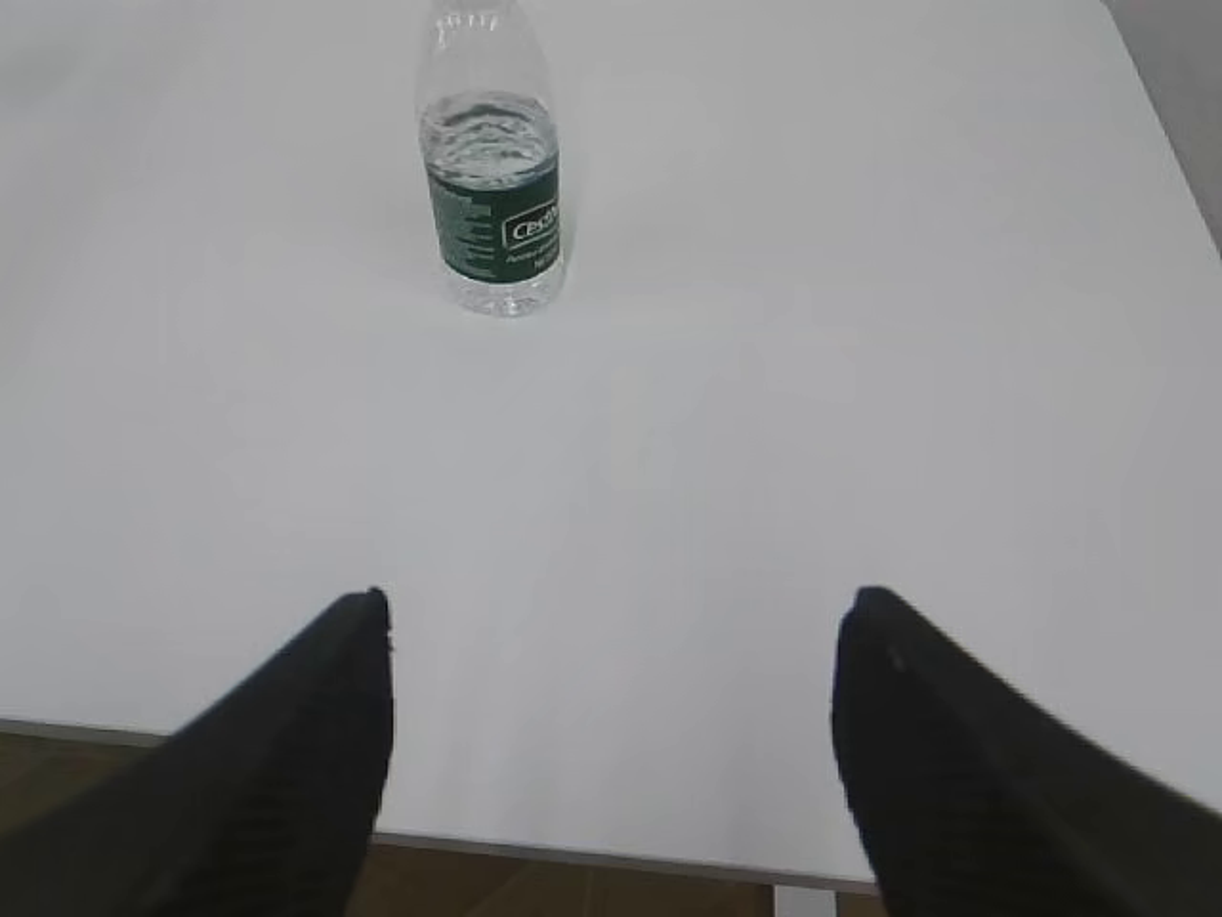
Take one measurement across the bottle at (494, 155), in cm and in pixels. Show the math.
True size ≈ 5.6 cm
Edges: (424, 164), (555, 149)
Size in pixels = √((555 - 424)² + (164 - 149)²) = 132 px
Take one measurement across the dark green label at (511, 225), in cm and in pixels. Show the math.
True size ≈ 5.5 cm
Edges: (437, 228), (558, 224)
Size in pixels = √((558 - 437)² + (228 - 224)²) = 121 px
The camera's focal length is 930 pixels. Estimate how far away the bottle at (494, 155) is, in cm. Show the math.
Depth = focal length · true size / size in pixels = 930 · 5.6 / 132 = 39.5 cm
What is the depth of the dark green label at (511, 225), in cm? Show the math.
Depth = focal length · true size / size in pixels = 930 · 5.5 / 121 = 42.3 cm
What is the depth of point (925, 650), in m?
0.10
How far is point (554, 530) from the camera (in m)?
0.39
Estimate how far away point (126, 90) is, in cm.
57.0
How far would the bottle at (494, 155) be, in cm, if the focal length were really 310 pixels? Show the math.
Depth = focal length · true size / size in pixels = 310 · 5.6 / 132 = 13.2 cm
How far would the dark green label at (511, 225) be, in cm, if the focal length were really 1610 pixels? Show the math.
Depth = focal length · true size / size in pixels = 1610 · 5.5 / 121 = 73.2 cm
